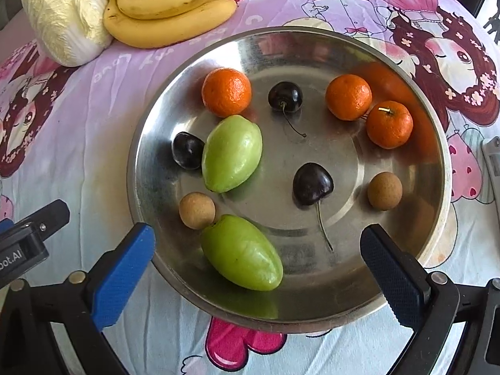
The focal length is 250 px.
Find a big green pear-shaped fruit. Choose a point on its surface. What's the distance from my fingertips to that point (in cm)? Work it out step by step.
Where the fingertips would meet: pixel (257, 220), depth ≈ 12.9 cm
Big green pear-shaped fruit: pixel (234, 146), depth ≈ 15.9 cm
Forward = object depth − fingertip depth = 15.9 − 12.9 = 3.0 cm
Right of the fingertips ≈ -1.5 cm
Down from the fingertips ≈ -4.0 cm
Total distance = √(forward² + right² + down²) = √(3.0² + (-1.5)² + (-4.0)²) = 5.2 cm
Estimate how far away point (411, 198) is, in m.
0.155
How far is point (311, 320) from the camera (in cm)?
11.2
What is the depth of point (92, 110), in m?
0.233
